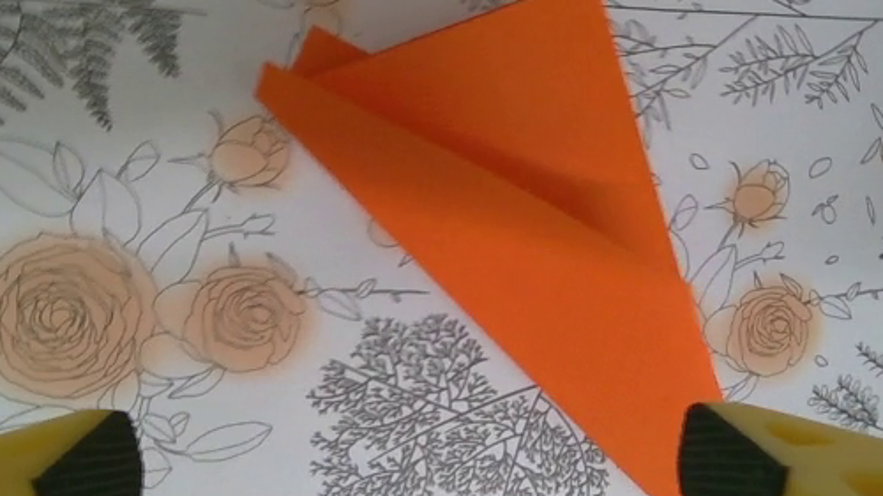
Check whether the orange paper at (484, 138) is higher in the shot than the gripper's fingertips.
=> yes
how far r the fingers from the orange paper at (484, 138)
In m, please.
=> 0.092m
